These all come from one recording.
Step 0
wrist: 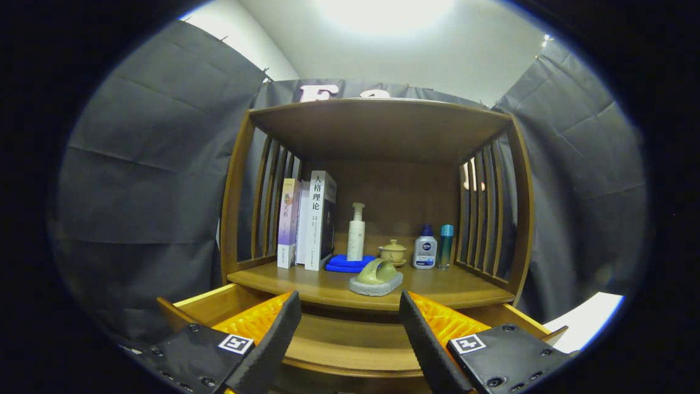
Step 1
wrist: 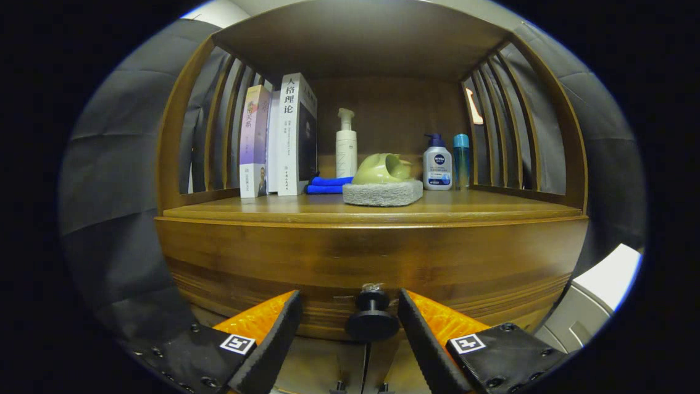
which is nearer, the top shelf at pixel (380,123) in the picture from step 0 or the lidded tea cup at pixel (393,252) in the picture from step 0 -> The closer one is the top shelf.
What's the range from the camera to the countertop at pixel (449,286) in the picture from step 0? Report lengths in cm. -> I'd say 33.1 centimeters.
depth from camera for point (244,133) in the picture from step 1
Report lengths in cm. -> The depth is 33.4 centimeters.
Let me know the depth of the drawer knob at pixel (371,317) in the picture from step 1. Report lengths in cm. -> 10.4 centimeters or so.
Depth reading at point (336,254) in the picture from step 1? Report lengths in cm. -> Approximately 13.6 centimeters.
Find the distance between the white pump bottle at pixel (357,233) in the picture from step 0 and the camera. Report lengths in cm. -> Looks like 52.0 centimeters.
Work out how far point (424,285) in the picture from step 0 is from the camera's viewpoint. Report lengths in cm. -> It's roughly 35.6 centimeters from the lens.
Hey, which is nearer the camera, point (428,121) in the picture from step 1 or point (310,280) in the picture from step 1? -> Pretty sure it's point (310,280) in the picture from step 1.
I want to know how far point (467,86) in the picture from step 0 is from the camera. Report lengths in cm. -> 172.3 centimeters from the camera.
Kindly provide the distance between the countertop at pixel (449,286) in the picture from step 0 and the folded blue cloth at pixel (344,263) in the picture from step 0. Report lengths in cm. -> They're about 24.7 centimeters apart.
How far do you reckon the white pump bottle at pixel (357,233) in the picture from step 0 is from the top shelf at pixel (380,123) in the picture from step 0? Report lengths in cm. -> About 31.7 centimeters, straight-line.
